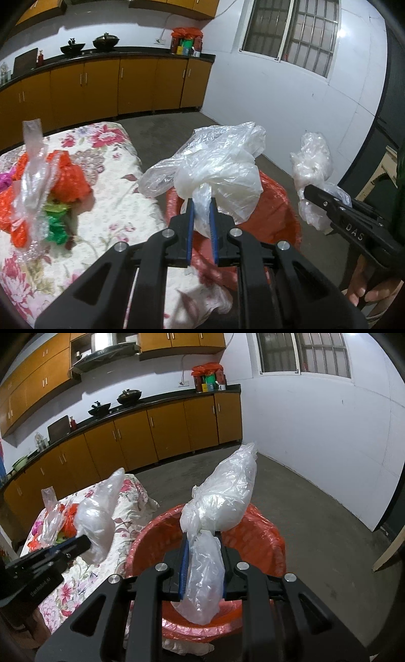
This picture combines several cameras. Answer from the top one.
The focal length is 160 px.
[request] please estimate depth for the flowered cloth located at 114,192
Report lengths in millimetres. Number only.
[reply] 248
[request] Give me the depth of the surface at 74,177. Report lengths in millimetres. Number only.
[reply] 182
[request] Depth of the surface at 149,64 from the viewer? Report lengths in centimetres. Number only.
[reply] 133.0
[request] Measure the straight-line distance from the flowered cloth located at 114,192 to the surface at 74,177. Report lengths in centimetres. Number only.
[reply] 8.3
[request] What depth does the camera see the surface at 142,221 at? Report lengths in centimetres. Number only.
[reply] 21.8
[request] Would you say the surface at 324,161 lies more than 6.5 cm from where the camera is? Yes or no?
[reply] Yes
